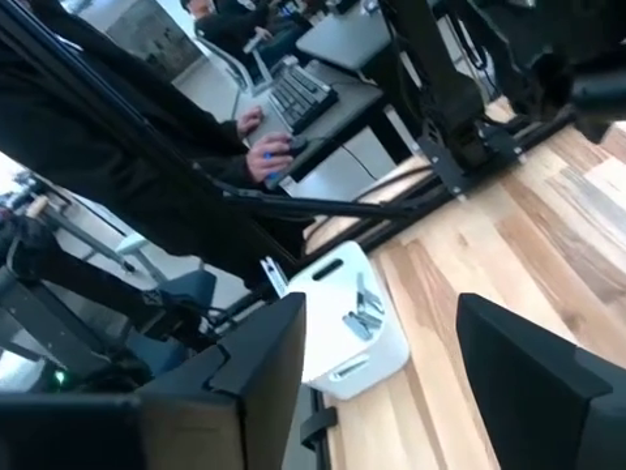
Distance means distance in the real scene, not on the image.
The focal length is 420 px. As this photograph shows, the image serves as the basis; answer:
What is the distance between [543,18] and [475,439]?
39.3cm

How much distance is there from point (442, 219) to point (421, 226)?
38mm

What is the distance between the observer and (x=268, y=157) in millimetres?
1022

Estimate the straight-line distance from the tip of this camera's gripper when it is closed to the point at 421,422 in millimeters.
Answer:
430

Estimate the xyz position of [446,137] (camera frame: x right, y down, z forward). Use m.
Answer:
(0.197, -0.143, 0.611)

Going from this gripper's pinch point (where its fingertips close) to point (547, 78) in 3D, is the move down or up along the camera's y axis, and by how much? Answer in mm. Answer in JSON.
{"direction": "up", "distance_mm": 145}

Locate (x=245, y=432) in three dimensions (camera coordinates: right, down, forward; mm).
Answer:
(-10, 30, 64)

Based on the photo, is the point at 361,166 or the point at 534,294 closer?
the point at 534,294

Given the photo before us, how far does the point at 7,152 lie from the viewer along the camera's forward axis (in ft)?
3.116

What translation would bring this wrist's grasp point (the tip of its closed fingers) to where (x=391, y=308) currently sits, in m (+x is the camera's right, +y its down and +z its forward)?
(0.095, 0.086, 0.487)

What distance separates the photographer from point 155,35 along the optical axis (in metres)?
4.761

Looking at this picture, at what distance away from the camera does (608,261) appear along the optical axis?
1.473 feet

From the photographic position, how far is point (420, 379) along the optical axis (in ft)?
1.678

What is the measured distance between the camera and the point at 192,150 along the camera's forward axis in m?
1.170

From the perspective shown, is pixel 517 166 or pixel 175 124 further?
pixel 175 124

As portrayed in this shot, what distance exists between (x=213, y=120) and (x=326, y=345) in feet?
3.019

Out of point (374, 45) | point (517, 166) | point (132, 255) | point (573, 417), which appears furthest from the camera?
point (132, 255)

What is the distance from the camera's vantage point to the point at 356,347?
60.6 cm

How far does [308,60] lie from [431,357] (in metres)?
1.138

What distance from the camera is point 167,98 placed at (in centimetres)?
125.1

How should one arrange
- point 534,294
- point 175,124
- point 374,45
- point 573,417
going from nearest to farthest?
point 573,417, point 534,294, point 374,45, point 175,124

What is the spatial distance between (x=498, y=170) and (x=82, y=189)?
86.8 cm

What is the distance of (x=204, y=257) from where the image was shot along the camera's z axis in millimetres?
1264

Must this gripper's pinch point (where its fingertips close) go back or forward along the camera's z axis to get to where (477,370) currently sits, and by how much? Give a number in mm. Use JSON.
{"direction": "back", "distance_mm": 18}

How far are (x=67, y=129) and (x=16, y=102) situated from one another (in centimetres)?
9.8

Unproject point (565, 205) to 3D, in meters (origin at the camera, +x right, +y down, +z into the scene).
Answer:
(0.331, -0.038, 0.532)

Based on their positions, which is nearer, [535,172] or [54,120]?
[535,172]
